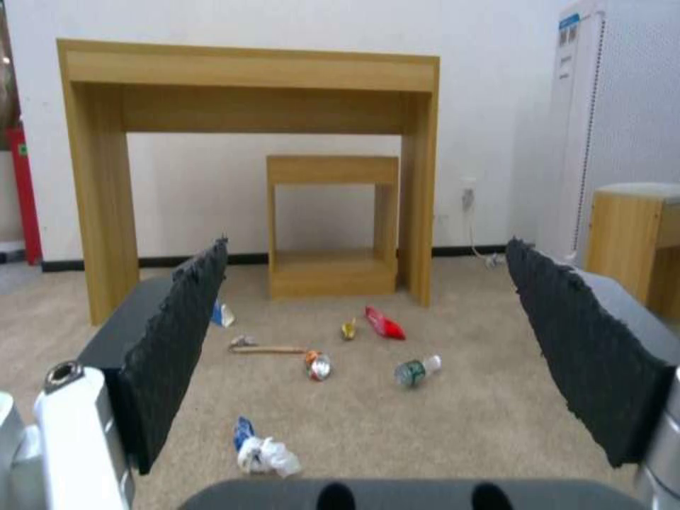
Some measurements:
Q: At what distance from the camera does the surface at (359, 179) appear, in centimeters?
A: 150.0
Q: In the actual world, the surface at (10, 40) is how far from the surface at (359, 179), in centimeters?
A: 174.7
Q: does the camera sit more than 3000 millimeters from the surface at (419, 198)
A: No.
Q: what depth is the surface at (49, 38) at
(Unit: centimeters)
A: 164.3
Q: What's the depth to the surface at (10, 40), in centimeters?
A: 162.3
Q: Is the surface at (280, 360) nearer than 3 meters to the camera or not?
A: Yes.
